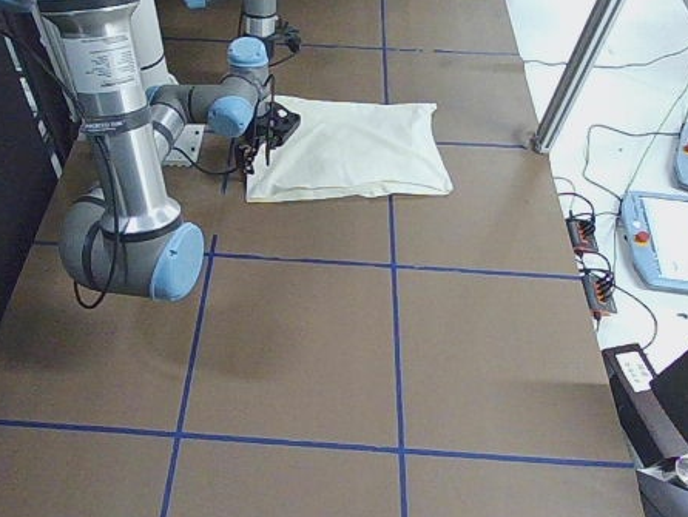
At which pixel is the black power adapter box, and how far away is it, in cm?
(651, 434), 107.0 cm
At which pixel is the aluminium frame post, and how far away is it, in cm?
(611, 6), 111.3 cm
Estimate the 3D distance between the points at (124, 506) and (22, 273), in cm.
57.2
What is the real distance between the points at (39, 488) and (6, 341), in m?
0.31
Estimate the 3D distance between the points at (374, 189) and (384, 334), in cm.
38.0
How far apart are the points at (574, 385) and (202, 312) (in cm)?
73.4
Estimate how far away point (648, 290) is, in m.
1.32
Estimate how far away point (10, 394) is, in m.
1.06
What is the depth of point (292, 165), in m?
1.40
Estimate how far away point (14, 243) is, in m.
1.27
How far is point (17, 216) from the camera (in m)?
1.28
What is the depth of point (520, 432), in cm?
102.8
